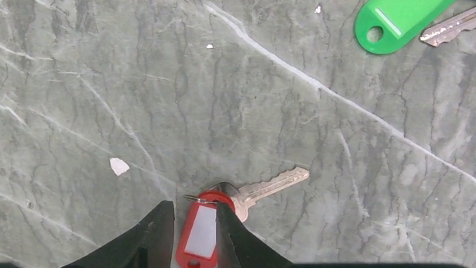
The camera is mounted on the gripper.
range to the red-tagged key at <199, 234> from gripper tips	24 millimetres
